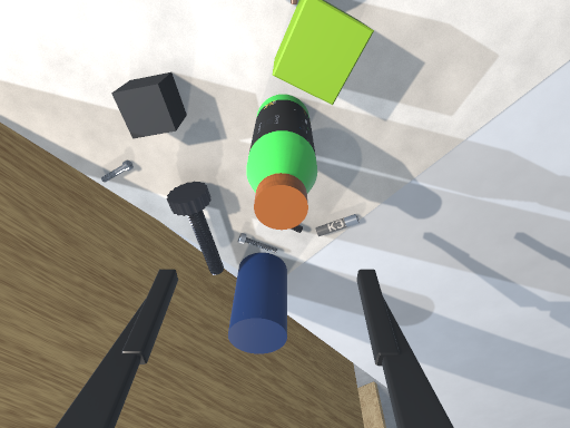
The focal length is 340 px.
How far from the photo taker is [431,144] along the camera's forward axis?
12.12 inches

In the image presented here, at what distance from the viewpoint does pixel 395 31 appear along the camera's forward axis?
0.255 meters

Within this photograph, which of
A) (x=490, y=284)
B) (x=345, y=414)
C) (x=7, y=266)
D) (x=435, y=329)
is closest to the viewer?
(x=490, y=284)

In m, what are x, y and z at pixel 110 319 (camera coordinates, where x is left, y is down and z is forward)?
(0.318, 0.192, 0.621)

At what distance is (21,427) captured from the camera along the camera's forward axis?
0.447m

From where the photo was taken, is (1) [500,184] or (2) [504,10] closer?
(2) [504,10]

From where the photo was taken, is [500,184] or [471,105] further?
[500,184]

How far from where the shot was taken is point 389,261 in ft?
1.290

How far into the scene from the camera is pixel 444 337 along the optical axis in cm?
47.7

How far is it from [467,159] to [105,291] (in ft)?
2.087

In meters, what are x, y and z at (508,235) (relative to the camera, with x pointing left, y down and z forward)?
(-0.243, 0.024, 0.370)

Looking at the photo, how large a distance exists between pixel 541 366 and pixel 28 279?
81.8 cm

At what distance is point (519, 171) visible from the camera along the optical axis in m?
0.324

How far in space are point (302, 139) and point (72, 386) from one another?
54.5cm

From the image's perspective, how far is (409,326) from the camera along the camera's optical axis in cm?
46.3

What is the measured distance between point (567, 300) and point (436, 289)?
6.74 inches

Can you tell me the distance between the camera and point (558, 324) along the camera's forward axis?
1.510ft
